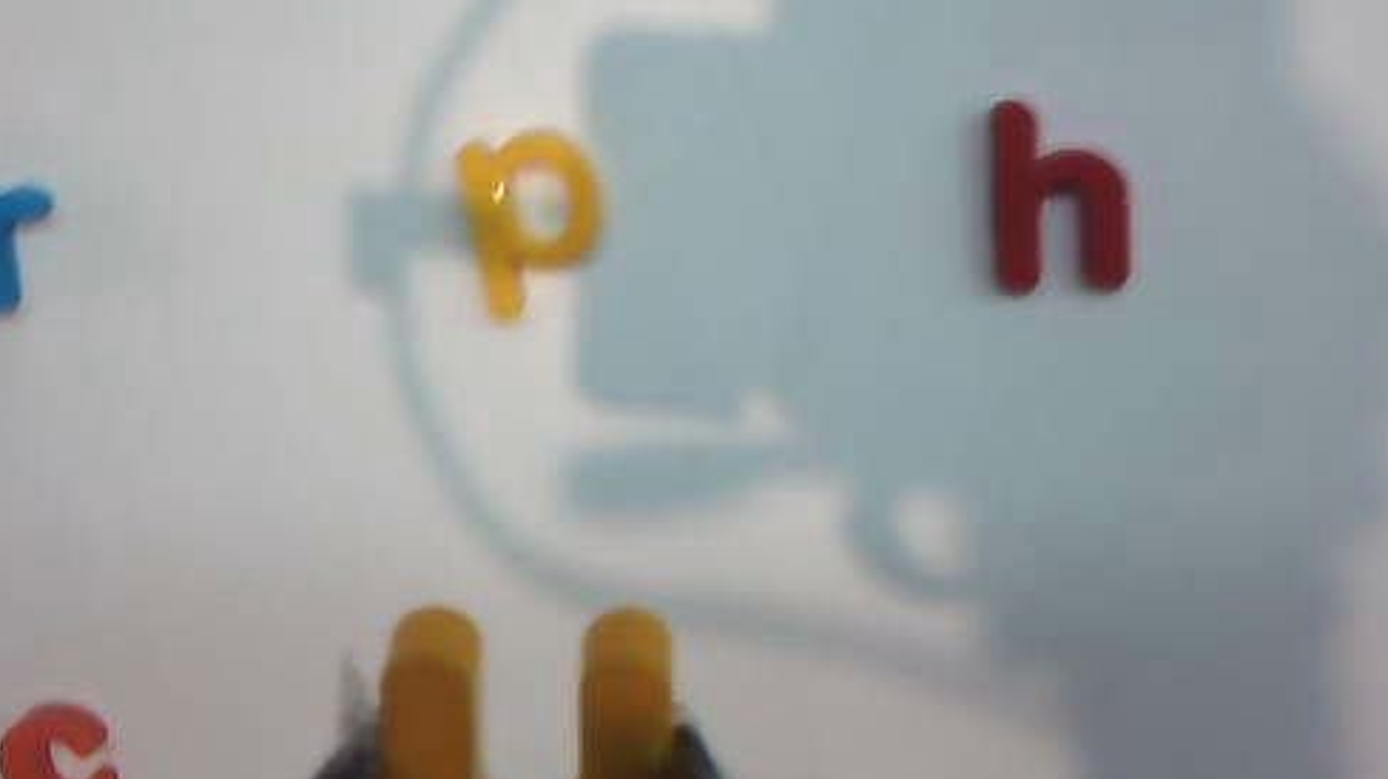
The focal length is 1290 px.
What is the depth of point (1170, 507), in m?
0.221
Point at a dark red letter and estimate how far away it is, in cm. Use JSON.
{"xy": [1028, 177], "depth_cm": 20.7}
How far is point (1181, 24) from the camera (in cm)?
20.4
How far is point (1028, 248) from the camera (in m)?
0.209
